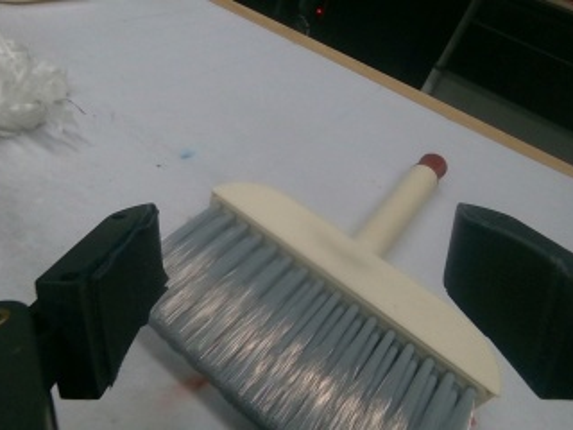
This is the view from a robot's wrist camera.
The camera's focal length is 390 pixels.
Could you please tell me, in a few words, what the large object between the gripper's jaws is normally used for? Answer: Sweeping up dust and dirt
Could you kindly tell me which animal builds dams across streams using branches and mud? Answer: Beavers build dams across streams using branches and mud.
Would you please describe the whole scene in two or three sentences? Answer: A cream-coloured brush head with grey bristles lies on a pale, slightly marked surface, with a short handle stub that ends in a reddish tip. Two dark gripper jaws are on either side of it. A bundle of whitish, shiny material is at the upper left, and the background beyond the surface's wood-coloured edge is dark.
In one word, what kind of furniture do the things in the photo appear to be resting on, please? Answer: Table
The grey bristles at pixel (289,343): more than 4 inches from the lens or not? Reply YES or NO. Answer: YES
